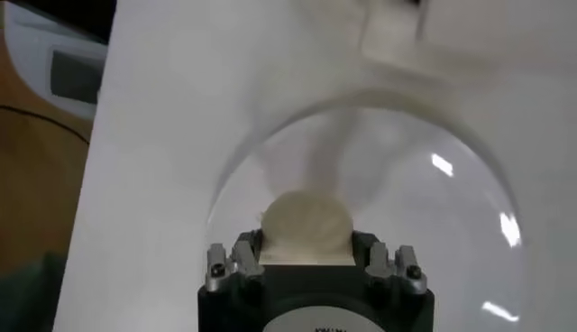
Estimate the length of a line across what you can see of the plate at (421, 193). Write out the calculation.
Physical size ~ 28.6 cm
Opposite edges: (249, 153), (522, 261)
Size in pixels = sqrt((522 - 249)**2 + (261 - 153)**2) = 294 px
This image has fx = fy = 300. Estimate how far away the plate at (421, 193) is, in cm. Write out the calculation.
Depth = focal length * physical size / size in pixels = 300 * 28.6 / 294 = 29.2 cm
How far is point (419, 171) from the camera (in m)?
0.297
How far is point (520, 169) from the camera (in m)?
0.300
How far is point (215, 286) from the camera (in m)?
0.144
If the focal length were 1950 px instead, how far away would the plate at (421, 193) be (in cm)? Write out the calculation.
Depth = focal length * physical size / size in pixels = 1950 * 28.6 / 294 = 189.7 cm
